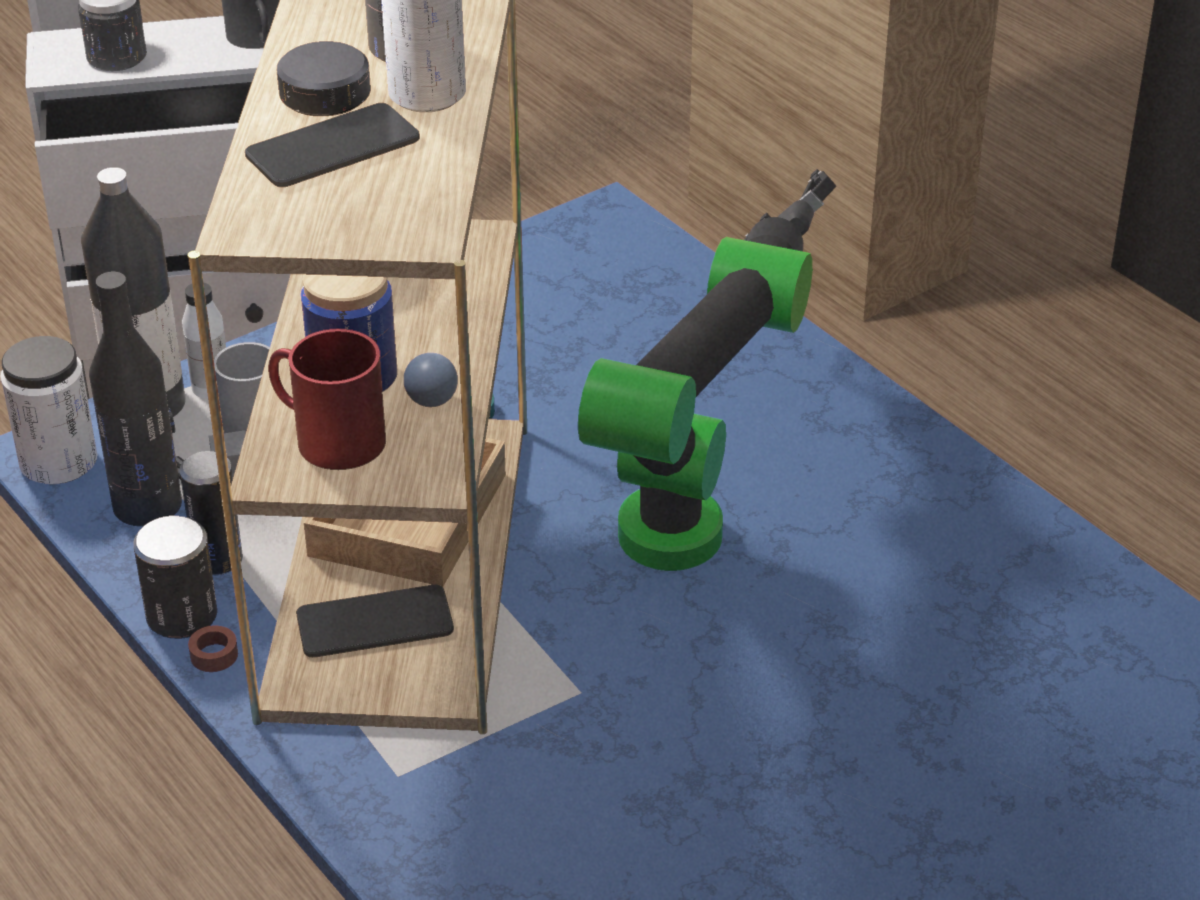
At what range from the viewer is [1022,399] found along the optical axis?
3.954 m

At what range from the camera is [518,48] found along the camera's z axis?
15.974ft

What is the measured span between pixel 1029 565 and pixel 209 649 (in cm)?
86.8

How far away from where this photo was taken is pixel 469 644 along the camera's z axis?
7.876 ft

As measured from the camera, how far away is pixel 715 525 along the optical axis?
251.5 cm

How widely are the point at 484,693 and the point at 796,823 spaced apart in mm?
326

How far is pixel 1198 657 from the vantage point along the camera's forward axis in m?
2.408

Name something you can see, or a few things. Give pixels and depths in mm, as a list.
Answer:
- ball (430, 379): 2227 mm
- bottle (132, 414): 2472 mm

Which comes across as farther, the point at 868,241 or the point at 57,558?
the point at 868,241

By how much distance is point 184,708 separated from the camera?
2.387 m

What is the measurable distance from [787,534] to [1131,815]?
50.6 cm

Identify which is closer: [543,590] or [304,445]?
[304,445]

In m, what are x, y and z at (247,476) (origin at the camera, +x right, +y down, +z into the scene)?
(-0.326, 0.025, 2.184)

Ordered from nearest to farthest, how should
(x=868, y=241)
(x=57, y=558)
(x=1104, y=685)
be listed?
(x=1104, y=685) < (x=57, y=558) < (x=868, y=241)

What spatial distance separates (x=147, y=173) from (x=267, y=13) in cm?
29.9

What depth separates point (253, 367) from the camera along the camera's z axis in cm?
266.7

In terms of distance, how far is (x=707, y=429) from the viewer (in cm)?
243.5

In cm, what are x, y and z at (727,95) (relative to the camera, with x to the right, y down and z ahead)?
(22.7, -63.0, 419.3)
